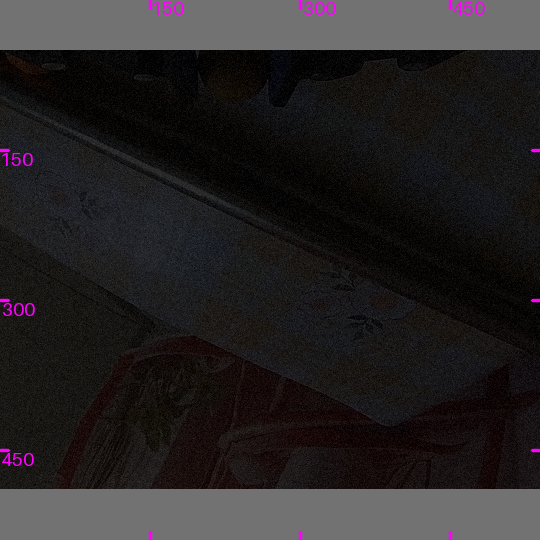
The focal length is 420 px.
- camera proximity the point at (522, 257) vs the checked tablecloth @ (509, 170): The checked tablecloth @ (509, 170).
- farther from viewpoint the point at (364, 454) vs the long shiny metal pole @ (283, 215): The point at (364, 454).
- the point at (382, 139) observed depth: 17 cm.
